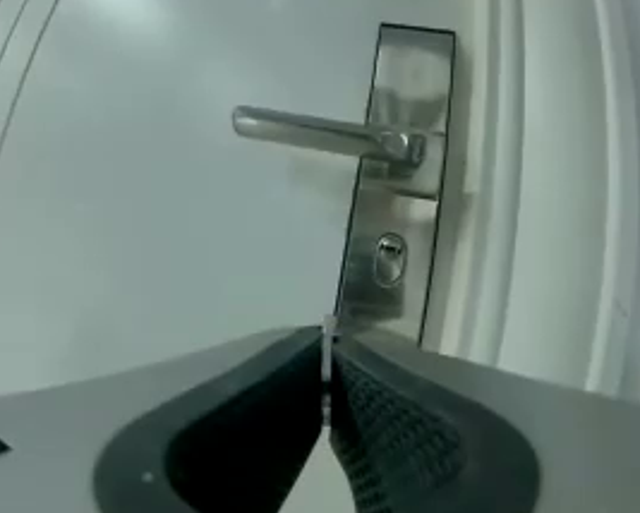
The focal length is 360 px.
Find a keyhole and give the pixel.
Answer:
[391, 255]

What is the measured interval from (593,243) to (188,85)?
1.205 feet

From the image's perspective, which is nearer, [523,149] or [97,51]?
[523,149]

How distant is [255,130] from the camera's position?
9.14 inches

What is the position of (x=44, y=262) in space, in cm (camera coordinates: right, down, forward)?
(-29.1, 2.1, 34.3)

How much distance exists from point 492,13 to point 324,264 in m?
0.255

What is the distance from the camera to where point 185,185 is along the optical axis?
31.4 cm

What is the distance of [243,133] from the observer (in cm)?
23.6

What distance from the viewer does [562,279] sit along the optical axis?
222mm

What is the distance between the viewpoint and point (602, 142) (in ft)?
0.673

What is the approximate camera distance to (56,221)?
13.34 inches

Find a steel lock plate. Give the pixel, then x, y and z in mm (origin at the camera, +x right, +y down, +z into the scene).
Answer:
(389,176), at (55, -62, 277)

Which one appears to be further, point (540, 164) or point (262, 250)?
point (262, 250)

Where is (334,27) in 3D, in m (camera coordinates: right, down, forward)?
(0.012, -0.209, 0.287)

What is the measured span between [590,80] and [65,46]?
0.546m

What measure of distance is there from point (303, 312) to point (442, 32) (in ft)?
0.892

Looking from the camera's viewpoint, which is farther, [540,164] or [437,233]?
[437,233]

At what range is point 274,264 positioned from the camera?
303 millimetres

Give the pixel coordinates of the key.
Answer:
[327, 327]

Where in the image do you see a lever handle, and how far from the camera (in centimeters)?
(317, 128), 22.1 centimeters

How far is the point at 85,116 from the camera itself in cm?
33.2
